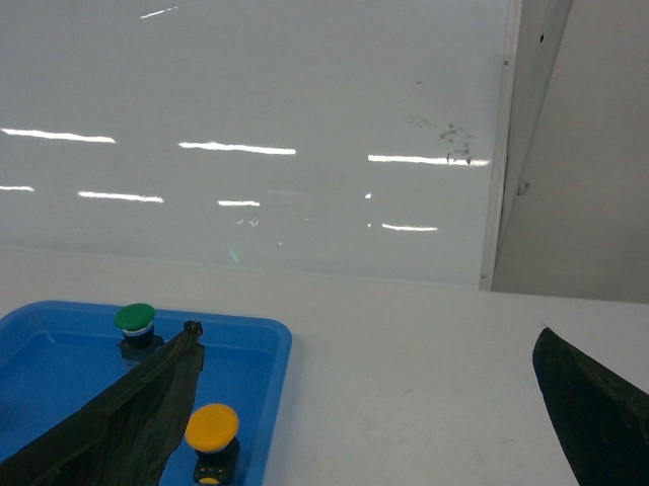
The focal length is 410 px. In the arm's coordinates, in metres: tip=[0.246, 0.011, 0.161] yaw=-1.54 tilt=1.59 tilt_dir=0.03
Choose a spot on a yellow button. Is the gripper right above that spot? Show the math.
Yellow button: at (211, 426)
Spot straight below the gripper: below the image
Gap right in the image ≈ -0.089 m
Gap up in the image ≈ 0.125 m
Image right, in the arm's axes = (cos(yaw), sin(yaw)) = (cos(-1.54), sin(-1.54)) = (0.031, -1.000)
Image up, in the arm's axes = (-sin(yaw), cos(yaw)) = (1.000, 0.031)
Move = gap right * image right + gap up * image up = -0.089 * (0.031, -1.000) + 0.125 * (1.000, 0.031) = (0.122, 0.093) m
Target = tip + move = (0.246, 0.011) + (0.122, 0.093) = (0.368, 0.104) m
Length of the move = sqrt(0.122^2 + 0.093^2) = 0.153 m
Lined up (within 0.02 m)? 0.153 >= 0.02, so no
